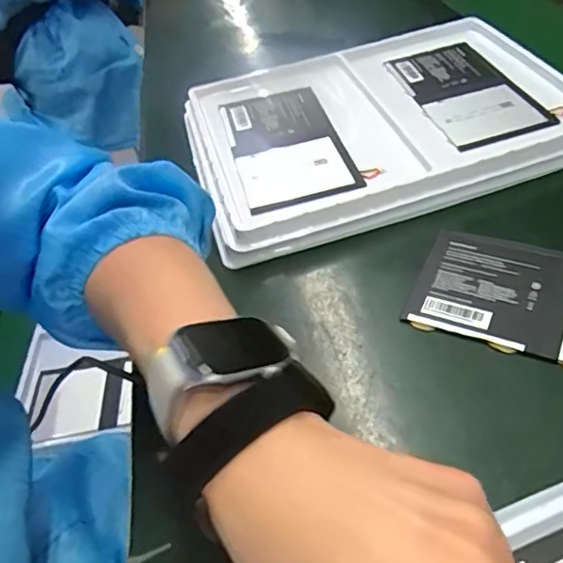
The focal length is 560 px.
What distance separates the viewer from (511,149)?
41.6 centimetres

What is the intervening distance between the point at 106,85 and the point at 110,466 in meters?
0.847

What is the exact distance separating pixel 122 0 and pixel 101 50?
0.235 m

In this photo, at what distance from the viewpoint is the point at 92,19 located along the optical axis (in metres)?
1.099

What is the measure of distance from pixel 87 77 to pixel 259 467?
107.1cm

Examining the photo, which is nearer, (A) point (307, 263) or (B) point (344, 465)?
(B) point (344, 465)

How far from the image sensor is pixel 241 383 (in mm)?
223

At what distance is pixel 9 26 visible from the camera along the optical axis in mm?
1096

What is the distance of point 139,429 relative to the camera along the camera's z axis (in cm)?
33.8

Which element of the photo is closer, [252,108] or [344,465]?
[344,465]

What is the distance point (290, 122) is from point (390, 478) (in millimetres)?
376

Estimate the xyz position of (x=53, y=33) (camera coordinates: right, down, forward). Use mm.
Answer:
(-428, -475, 1110)

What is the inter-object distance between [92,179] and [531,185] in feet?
1.108

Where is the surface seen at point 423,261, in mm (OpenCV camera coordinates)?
(100, -14, 381)

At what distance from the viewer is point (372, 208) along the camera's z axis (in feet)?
1.339

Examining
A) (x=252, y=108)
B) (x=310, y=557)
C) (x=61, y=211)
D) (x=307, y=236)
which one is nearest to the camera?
(x=310, y=557)

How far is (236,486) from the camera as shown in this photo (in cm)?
20.0

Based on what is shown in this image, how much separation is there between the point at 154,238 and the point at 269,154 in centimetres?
19.2

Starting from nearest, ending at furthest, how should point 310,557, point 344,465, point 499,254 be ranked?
1. point 310,557
2. point 344,465
3. point 499,254

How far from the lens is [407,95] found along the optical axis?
0.508 meters

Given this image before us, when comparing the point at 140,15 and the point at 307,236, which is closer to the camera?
the point at 307,236

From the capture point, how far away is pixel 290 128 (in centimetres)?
49.5

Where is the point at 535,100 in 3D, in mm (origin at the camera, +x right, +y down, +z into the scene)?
(223, -159, 460)
